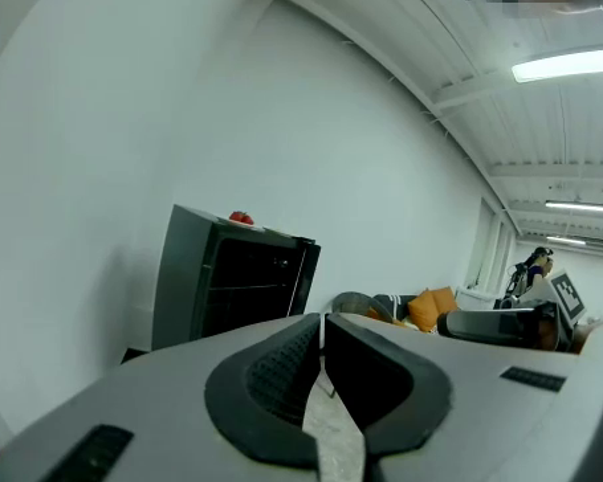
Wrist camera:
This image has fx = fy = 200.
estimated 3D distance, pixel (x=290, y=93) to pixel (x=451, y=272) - 10 feet
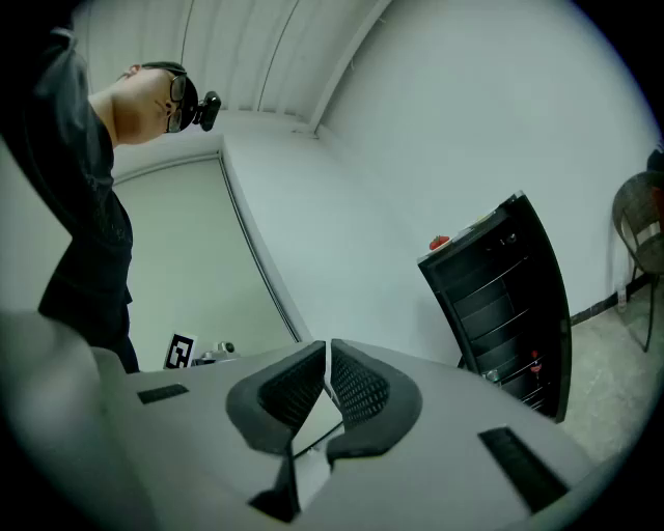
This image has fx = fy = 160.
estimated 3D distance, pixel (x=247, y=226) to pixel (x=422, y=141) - 4 feet
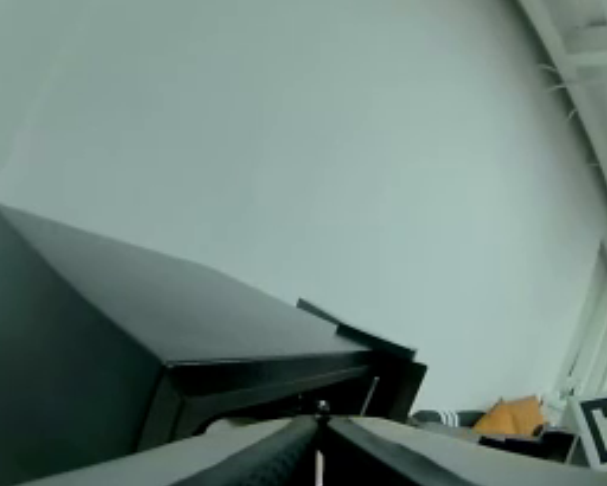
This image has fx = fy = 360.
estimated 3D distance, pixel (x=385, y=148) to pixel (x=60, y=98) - 3 feet
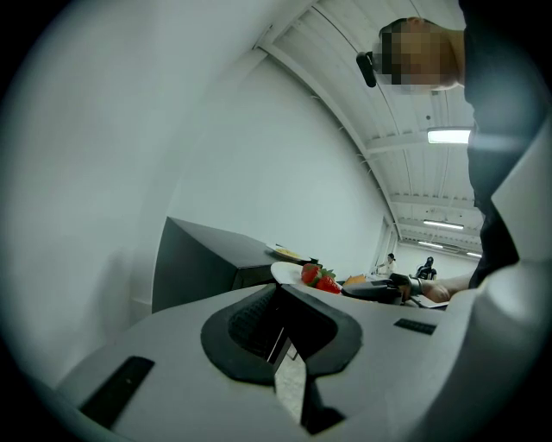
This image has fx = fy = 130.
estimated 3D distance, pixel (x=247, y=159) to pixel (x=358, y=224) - 6 feet
